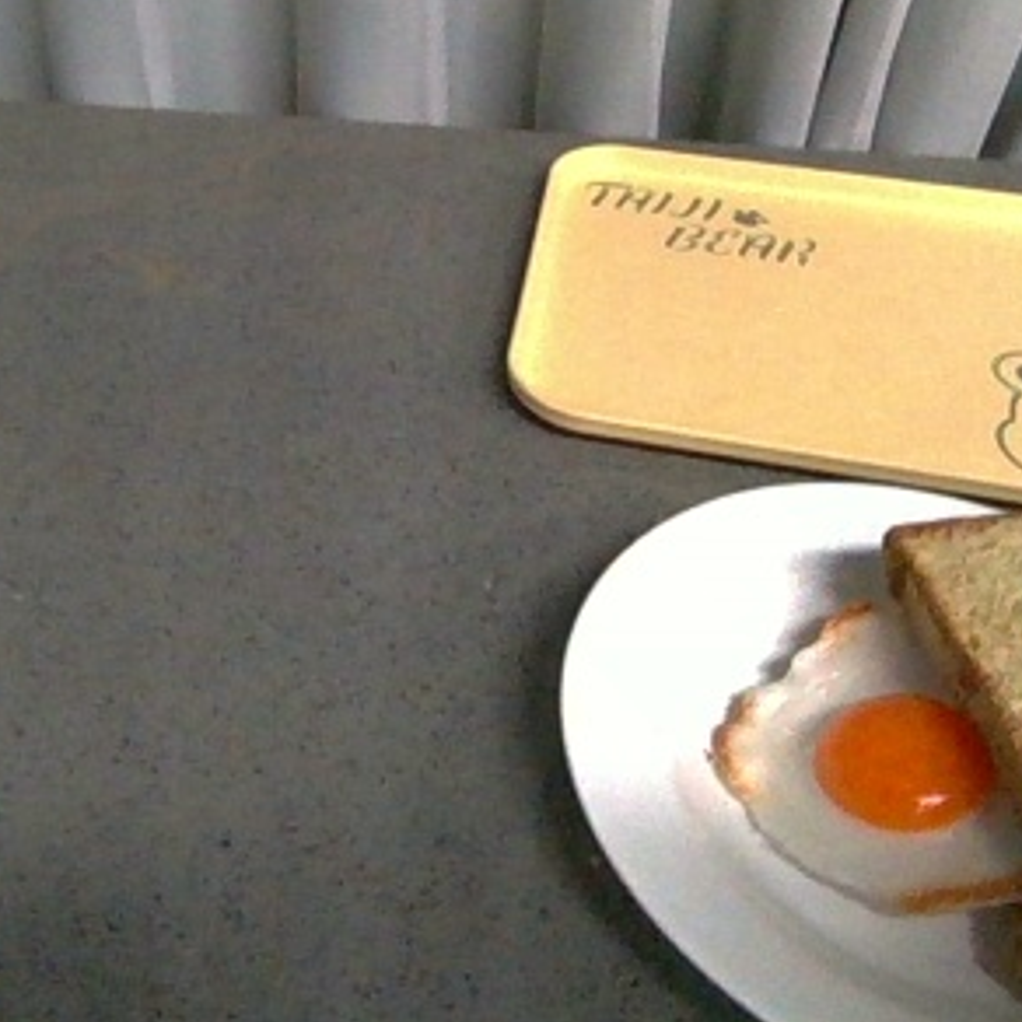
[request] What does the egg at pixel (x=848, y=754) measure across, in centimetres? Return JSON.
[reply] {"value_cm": 6}
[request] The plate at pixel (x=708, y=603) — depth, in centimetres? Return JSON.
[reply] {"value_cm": 42}
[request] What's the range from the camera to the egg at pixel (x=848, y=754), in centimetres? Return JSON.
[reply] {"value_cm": 37}
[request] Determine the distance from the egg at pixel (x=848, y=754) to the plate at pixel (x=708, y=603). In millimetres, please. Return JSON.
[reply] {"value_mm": 64}
